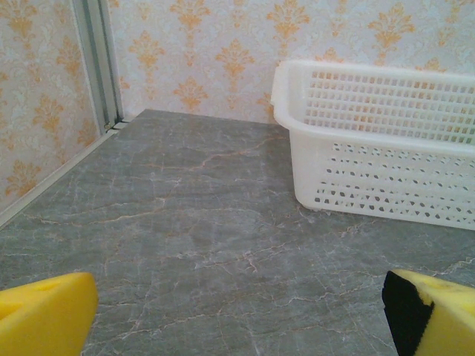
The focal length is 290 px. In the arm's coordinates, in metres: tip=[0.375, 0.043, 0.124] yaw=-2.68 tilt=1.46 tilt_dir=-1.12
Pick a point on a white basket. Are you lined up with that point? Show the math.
White basket: at (387, 147)
Spot straight below the gripper: below the image
Offset right in the image ~ 0.114 m
Offset up in the image ~ 0.139 m
Image right, in the arm's axes = (cos(yaw), sin(yaw)) = (cos(-2.68), sin(-2.68)) = (-0.895, -0.445)
Image up, in the arm's axes = (-sin(yaw), cos(yaw)) = (0.445, -0.895)
Move = offset right * image right + offset up * image up = 0.114 * (-0.895, -0.445) + 0.139 * (0.445, -0.895) = (-0.040, -0.175) m
Goal = tip + move = (0.375, 0.043) + (-0.040, -0.175) = (0.335, -0.132) m
Length of the move = sqrt((-0.040)**2 + (-0.175)**2) = 0.180 m
Lined up (within 0.02 m)? 0.180 >= 0.02, so no
